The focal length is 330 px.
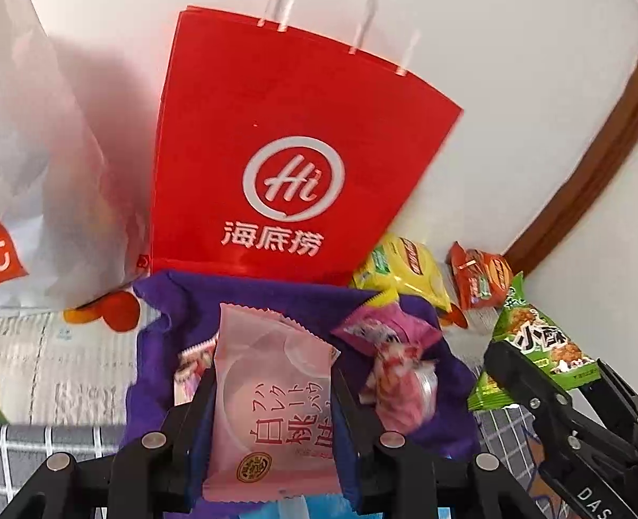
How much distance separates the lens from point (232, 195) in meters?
0.26

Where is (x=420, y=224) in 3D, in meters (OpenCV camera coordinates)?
(0.167, -0.059, 0.514)

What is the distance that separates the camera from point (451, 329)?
1.549ft

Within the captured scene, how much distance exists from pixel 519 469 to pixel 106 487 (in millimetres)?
500

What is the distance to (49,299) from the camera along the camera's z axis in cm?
21.8

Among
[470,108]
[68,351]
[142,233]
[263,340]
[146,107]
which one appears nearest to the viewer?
[263,340]

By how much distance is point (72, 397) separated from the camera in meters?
0.20

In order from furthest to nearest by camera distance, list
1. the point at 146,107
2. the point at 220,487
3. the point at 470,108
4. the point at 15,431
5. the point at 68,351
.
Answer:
the point at 470,108 → the point at 146,107 → the point at 68,351 → the point at 15,431 → the point at 220,487

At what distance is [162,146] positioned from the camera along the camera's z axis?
20.5 centimetres

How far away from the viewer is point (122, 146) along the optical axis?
282 mm

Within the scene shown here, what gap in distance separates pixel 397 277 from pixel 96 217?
0.36m

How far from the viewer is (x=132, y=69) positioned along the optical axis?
0.23 meters

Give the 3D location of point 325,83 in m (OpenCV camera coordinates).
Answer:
(0.009, -0.125, 0.207)

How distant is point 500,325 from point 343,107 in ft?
0.59

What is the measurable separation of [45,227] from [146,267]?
0.16m

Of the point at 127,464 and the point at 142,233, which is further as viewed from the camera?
the point at 142,233

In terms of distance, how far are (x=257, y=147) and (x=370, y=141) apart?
0.09 meters

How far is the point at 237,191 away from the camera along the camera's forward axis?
0.26 metres

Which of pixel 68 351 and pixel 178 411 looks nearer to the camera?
pixel 178 411

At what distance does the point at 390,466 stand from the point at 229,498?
53 millimetres

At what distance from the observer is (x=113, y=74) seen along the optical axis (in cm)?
22.4

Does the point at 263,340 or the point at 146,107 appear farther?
the point at 146,107

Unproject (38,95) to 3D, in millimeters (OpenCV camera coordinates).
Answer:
(-163, -110, 125)
